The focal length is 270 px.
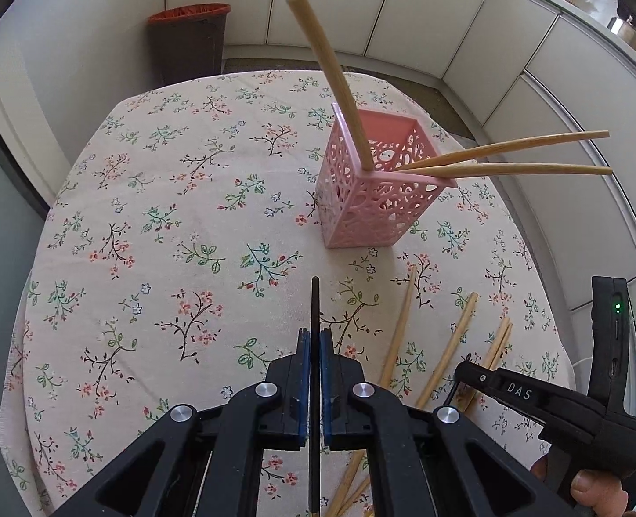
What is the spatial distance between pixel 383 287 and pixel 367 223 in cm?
6.0

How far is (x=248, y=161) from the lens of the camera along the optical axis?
265 mm

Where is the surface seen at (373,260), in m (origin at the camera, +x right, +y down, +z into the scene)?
(0.049, 0.002, 0.240)

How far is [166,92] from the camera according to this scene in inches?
11.78

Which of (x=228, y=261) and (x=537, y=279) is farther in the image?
(x=537, y=279)

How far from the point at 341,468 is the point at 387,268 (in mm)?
174

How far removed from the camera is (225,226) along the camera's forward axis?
0.23 m

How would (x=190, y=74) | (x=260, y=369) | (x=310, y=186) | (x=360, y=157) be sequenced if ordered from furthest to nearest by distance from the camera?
(x=190, y=74), (x=310, y=186), (x=260, y=369), (x=360, y=157)

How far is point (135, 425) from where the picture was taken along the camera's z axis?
0.14 metres

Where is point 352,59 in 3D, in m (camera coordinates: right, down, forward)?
(0.147, -0.850, 0.923)

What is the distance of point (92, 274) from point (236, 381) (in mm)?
161

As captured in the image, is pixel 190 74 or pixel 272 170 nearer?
pixel 272 170

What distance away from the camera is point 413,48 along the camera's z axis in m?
0.85

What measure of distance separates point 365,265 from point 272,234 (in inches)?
3.33

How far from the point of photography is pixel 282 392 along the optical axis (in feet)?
0.25

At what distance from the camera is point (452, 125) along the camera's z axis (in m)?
0.91

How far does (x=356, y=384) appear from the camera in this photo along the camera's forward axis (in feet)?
0.26

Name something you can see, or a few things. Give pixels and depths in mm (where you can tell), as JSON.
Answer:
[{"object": "floral tablecloth", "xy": [150, 229], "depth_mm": 210}, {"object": "pink lattice holder", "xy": [374, 203], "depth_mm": 181}, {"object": "black chopstick", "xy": [314, 309]}]
